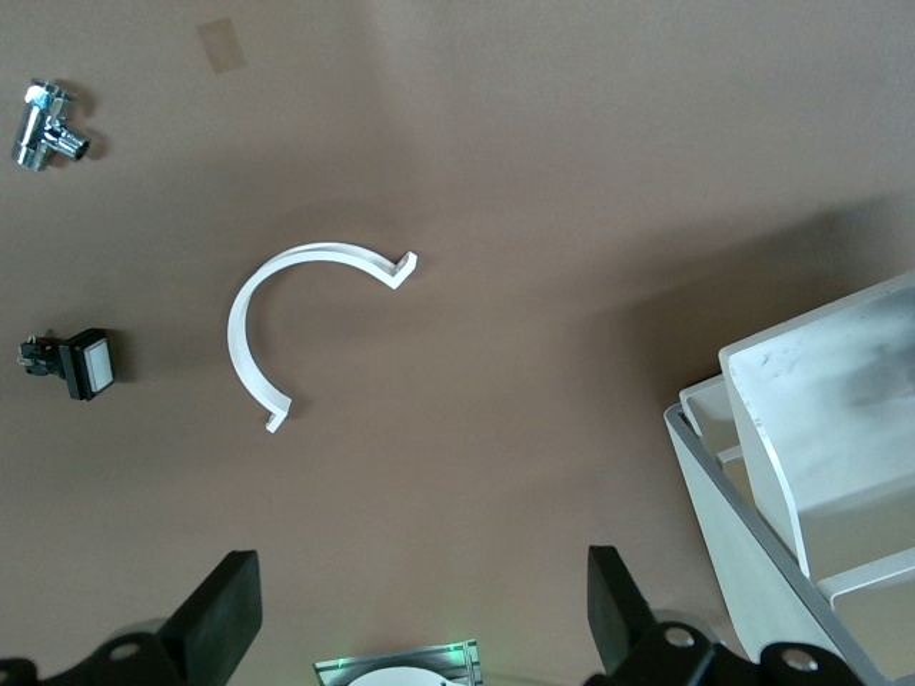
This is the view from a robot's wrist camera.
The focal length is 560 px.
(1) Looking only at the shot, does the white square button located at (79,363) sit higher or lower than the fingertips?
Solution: higher
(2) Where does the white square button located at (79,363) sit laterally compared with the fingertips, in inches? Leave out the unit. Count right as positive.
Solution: -11.3
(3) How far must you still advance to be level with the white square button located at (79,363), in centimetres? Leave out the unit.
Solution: 26.6
